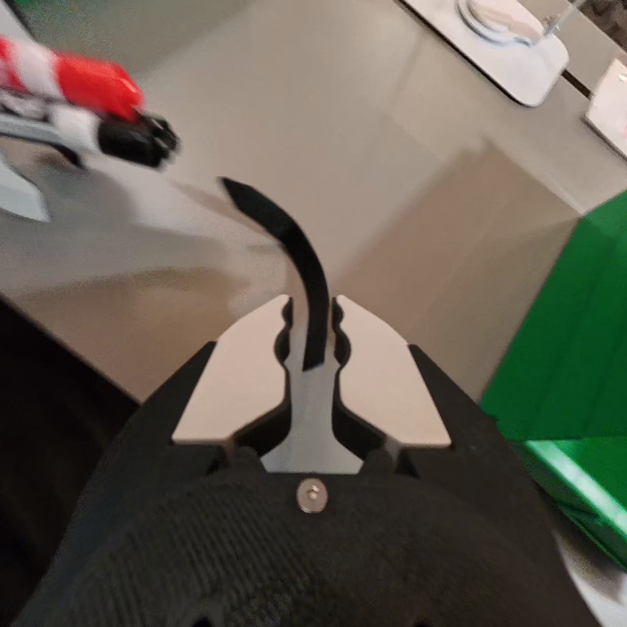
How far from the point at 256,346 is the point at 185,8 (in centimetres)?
31.6

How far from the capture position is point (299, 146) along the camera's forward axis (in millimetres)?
220

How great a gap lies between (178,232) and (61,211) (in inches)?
2.68

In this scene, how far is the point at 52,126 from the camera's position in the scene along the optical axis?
111 millimetres

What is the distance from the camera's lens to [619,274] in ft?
0.573

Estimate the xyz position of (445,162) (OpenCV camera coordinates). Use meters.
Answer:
(0.128, -0.146, 0.255)

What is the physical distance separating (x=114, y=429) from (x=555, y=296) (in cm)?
35.6

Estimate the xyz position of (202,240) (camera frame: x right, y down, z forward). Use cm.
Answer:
(-7.7, -5.1, 18.2)

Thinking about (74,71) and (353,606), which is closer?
(353,606)

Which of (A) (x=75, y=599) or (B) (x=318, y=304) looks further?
(B) (x=318, y=304)

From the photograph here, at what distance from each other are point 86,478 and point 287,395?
7.58 inches

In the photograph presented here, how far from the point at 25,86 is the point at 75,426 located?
19.0 cm

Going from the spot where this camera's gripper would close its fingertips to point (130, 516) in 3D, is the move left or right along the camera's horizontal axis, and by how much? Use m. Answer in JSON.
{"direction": "left", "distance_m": 0.035}

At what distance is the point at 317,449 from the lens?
6.55 inches

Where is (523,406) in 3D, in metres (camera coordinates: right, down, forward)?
(0.129, 0.057, 0.162)

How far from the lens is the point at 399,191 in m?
0.234

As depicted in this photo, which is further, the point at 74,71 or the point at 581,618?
the point at 74,71

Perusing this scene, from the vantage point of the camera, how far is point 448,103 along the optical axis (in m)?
0.278

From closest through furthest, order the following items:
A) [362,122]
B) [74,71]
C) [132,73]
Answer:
[74,71] → [132,73] → [362,122]

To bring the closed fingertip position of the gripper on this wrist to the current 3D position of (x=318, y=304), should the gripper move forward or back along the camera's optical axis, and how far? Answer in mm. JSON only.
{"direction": "forward", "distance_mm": 43}

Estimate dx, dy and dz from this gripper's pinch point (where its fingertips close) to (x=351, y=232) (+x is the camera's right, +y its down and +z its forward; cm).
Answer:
(3.1, -5.8, 6.6)

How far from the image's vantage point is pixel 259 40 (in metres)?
0.237

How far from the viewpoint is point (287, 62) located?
0.238 metres

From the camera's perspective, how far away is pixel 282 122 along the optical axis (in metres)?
0.222

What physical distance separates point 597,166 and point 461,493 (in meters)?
0.455

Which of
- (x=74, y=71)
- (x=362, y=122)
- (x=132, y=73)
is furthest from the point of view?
(x=362, y=122)

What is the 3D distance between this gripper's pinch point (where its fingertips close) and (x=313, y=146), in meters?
0.156
